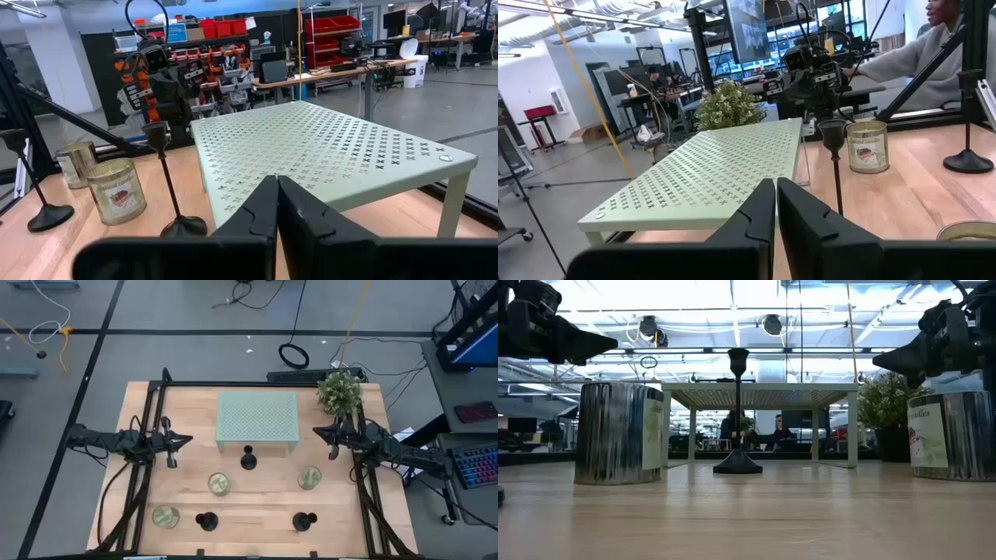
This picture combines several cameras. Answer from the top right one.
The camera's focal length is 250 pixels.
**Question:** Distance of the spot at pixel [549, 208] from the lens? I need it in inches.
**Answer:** 108.3 in

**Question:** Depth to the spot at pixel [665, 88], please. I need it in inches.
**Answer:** 182.6 in

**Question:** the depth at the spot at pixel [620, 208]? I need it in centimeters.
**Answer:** 26.2 cm

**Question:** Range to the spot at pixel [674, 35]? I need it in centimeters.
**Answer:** 510.0 cm

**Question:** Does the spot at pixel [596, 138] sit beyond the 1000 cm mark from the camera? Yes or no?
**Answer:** No

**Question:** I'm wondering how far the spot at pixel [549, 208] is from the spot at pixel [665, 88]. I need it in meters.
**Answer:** 2.642 m

